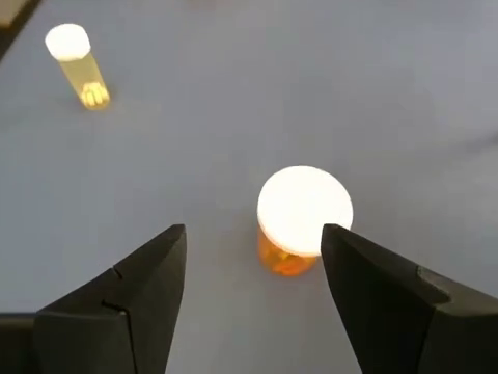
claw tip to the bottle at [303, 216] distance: 2.2 in
